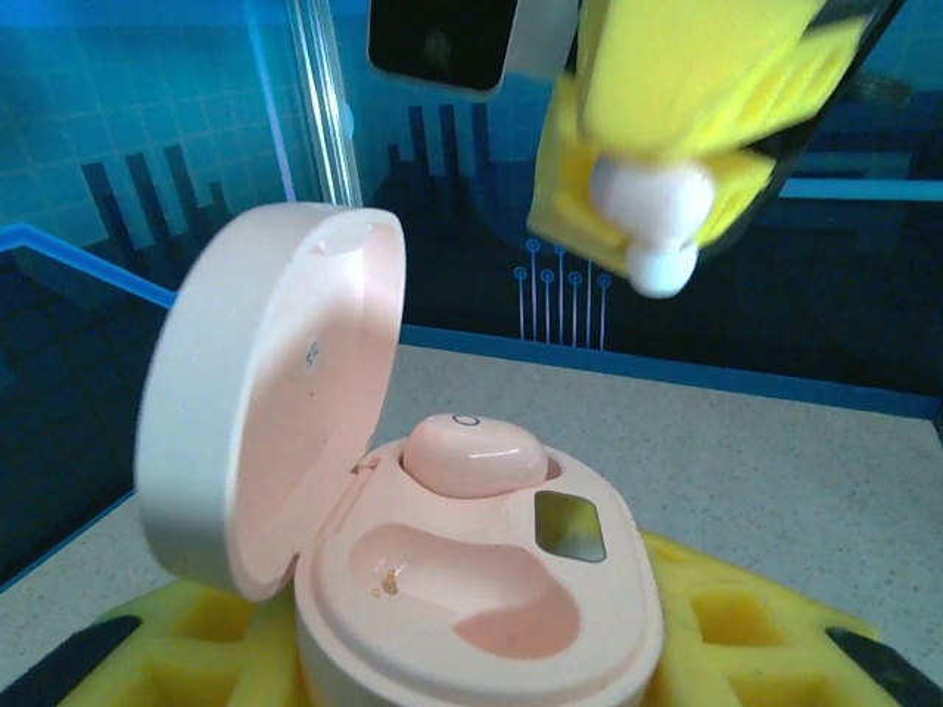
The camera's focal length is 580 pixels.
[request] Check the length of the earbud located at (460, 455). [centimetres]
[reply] About 2.0 cm.
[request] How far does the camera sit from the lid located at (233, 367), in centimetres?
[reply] Roughly 4.2 cm.
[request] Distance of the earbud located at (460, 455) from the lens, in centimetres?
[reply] I'd say 7.9 cm.
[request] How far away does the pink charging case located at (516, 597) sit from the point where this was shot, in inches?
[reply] The depth is 2.3 in.
